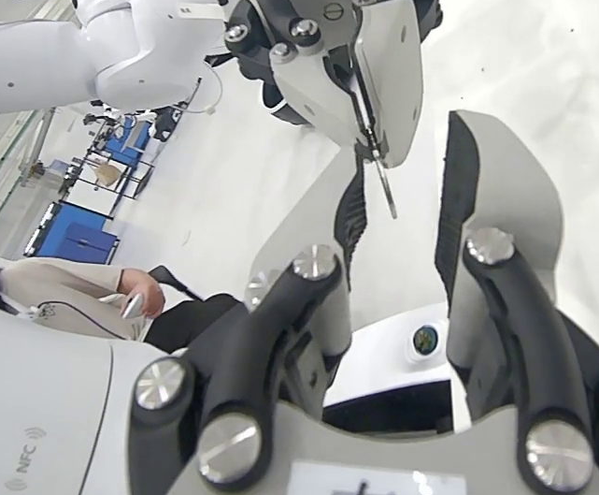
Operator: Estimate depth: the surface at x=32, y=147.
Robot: 476.8 centimeters
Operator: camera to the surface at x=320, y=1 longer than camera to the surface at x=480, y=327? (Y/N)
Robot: Y
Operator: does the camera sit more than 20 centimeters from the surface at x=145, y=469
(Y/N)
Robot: N
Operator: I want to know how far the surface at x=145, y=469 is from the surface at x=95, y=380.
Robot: 36.7 centimeters
